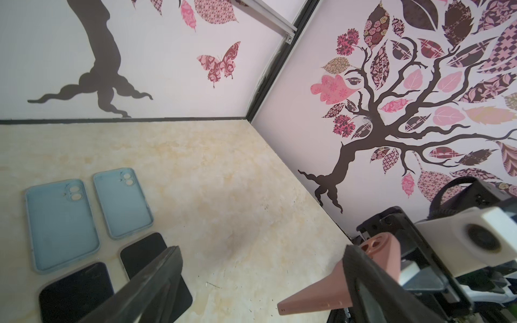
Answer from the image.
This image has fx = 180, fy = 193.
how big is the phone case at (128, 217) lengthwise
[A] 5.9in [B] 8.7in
[A] 5.9in
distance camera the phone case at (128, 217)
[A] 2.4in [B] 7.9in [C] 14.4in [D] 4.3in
[C] 14.4in
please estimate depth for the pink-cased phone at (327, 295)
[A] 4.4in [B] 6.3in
[B] 6.3in
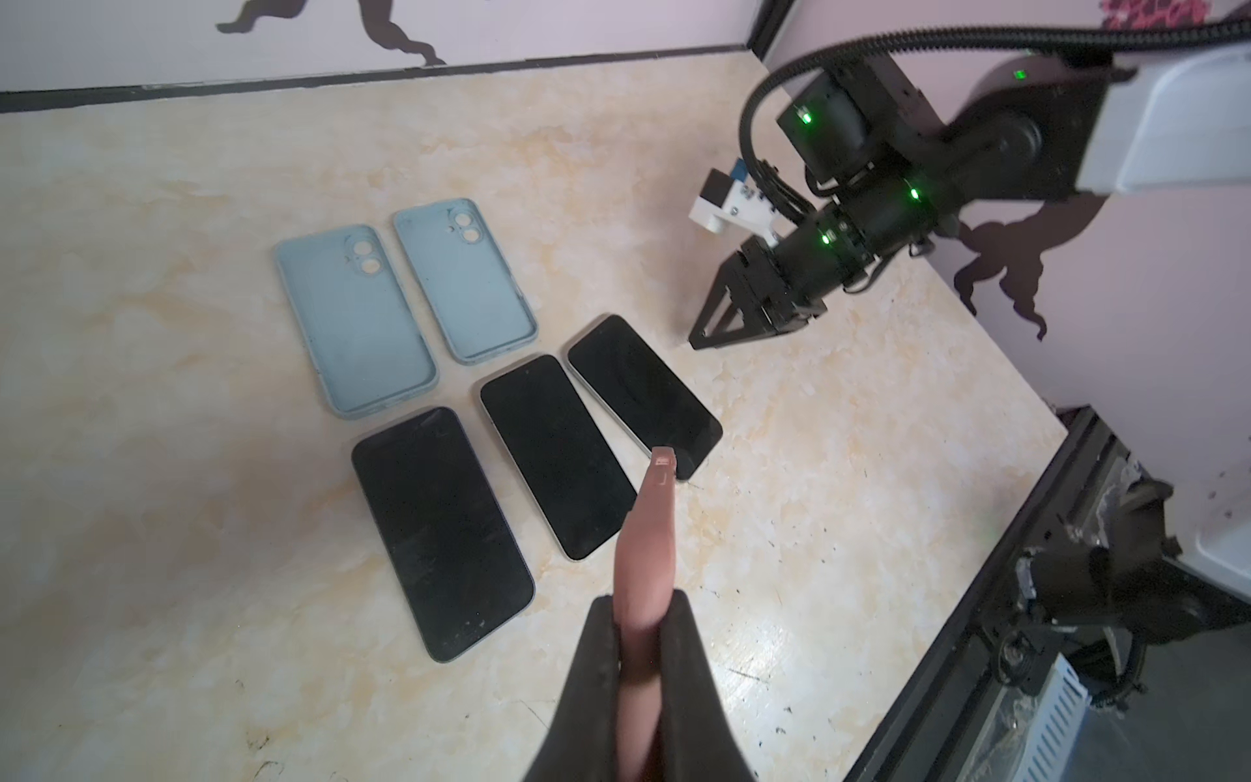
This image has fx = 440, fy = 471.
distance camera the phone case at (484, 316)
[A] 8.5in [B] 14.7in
[B] 14.7in
